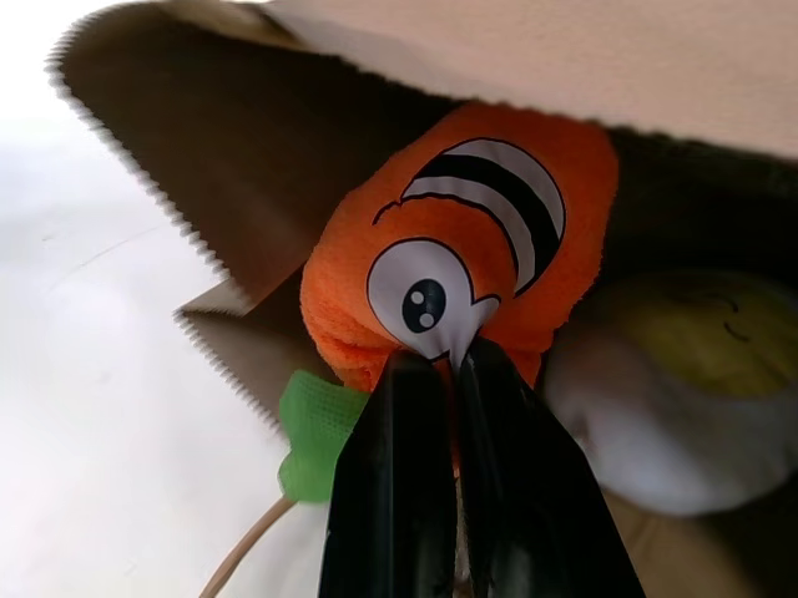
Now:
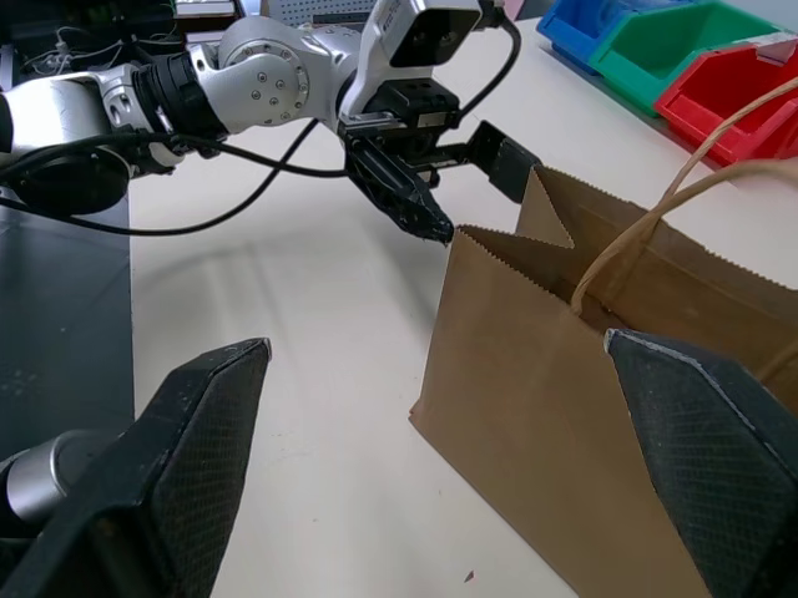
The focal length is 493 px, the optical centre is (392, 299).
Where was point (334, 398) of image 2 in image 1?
out of view
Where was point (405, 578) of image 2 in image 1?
out of view
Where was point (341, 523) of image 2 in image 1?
out of view
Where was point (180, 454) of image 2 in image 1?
on the gripper
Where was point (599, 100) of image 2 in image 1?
out of view
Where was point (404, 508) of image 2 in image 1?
out of view
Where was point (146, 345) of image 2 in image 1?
out of view
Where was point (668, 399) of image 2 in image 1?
on the gripper
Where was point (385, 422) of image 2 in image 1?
out of view
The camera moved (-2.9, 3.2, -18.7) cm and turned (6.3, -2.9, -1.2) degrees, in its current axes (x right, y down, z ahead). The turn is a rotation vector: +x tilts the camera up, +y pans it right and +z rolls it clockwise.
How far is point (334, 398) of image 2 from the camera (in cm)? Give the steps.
Match in image 1: out of view, so can't triangulate
Depth ≈ 30.7 cm
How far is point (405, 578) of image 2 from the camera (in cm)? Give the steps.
Match in image 1: out of view, so can't triangulate
Depth ≈ 24.2 cm
